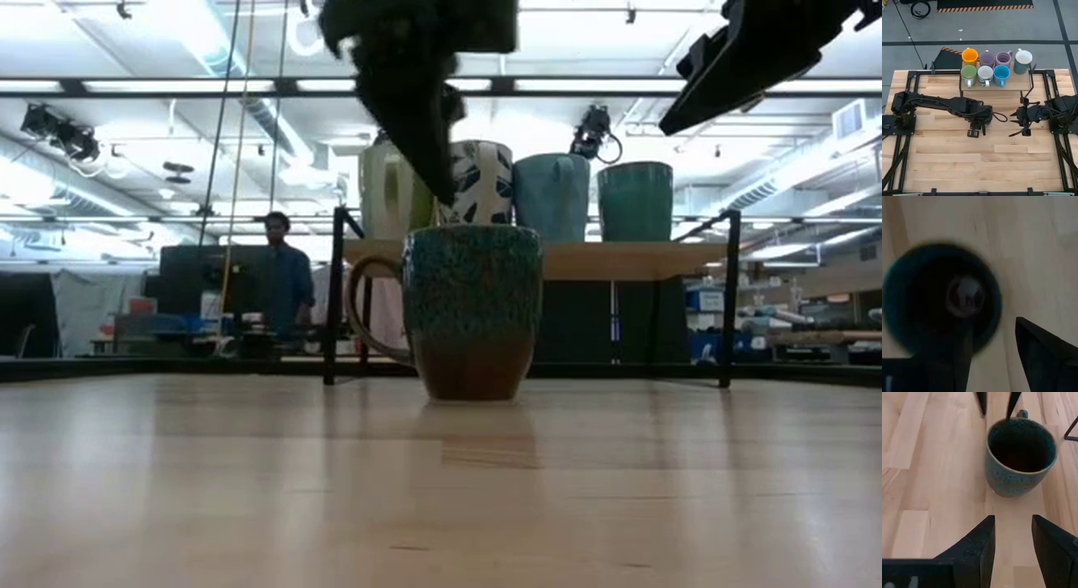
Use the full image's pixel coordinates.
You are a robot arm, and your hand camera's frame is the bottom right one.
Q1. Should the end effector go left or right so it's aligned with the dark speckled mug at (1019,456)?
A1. I'd say right.

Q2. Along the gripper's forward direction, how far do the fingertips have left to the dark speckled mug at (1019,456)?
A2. That'd be 8.2 inches.

